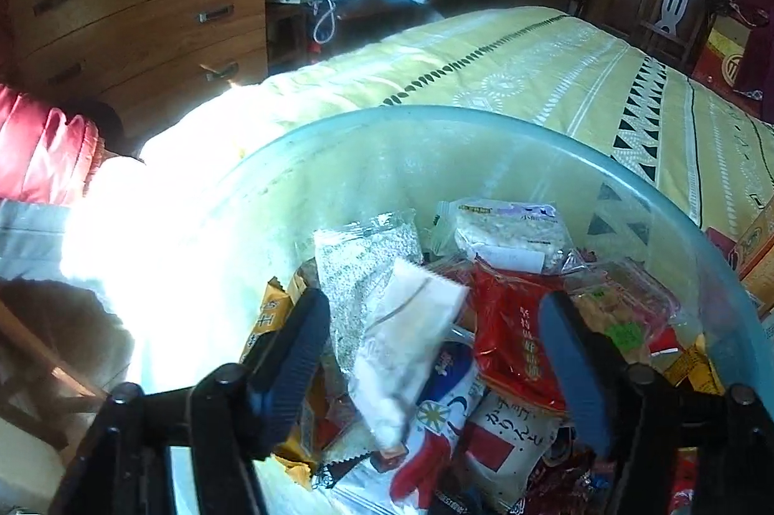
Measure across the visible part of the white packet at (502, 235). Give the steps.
True size ≈ 9.4 cm
Edges: (433, 230), (572, 241)
Apparent size = √((572 − 433)² + (241 − 230)²) = 139 px
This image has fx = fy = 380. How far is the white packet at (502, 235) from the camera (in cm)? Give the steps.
Depth = focal length × true size / apparent size = 380 × 9.4 / 139 = 25.7 cm
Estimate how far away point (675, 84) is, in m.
0.886
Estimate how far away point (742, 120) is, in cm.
86.2
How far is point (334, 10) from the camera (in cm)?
115.9
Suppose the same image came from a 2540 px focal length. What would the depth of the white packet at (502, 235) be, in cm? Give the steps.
Depth = focal length × true size / apparent size = 2540 × 9.4 / 139 = 171.8 cm
